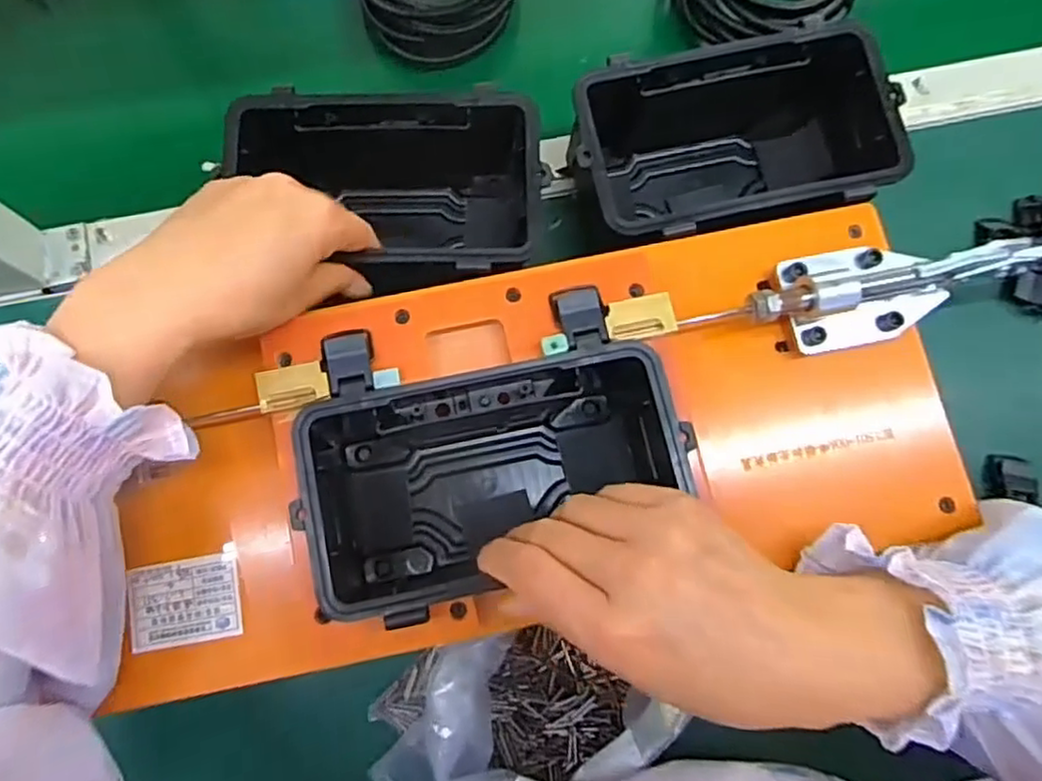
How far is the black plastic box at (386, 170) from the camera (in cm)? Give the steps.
Edge pixels: (221, 174), (541, 178)
Real size: about 19.6 cm
Size in the image = sqrt((541 - 221)^2 + (178 - 174)^2) = 320 px
Focal length: about 670 px
Distance from the camera = focal length * real size / size in the image = 670 * 19.6 / 320 = 41.0 cm
